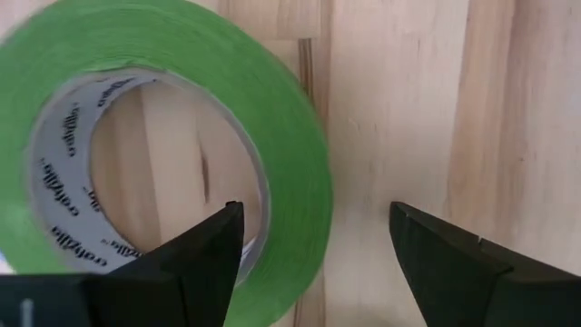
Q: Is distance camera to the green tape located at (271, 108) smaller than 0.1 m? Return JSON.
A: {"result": true}
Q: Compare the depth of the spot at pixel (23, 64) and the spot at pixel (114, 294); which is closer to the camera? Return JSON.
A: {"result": "spot at pixel (114, 294)"}
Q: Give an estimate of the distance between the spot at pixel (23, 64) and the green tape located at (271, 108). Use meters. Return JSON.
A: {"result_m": 0.072}
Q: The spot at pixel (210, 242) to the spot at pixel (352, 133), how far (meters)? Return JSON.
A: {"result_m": 0.060}
